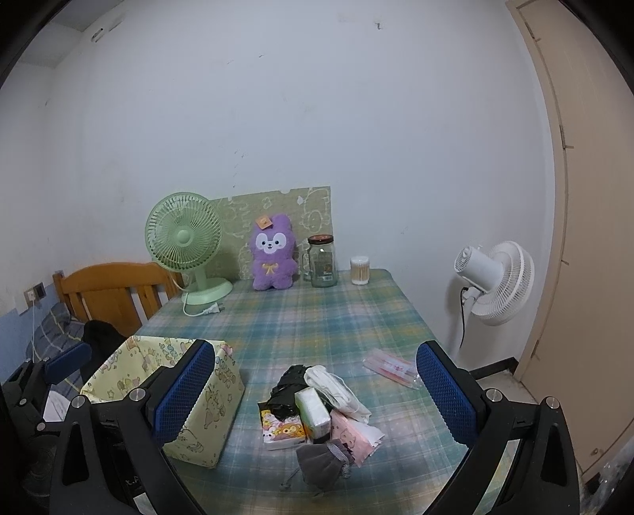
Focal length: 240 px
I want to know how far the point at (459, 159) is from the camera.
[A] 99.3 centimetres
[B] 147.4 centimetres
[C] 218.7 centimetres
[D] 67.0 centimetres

D

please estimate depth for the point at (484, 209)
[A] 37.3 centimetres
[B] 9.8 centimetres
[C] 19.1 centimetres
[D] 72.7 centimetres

D

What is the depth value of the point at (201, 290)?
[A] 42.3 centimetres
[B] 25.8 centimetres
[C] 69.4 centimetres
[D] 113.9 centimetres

C

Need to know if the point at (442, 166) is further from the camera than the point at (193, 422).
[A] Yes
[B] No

A

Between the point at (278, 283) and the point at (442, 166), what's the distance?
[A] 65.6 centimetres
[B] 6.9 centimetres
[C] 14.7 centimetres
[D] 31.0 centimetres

A

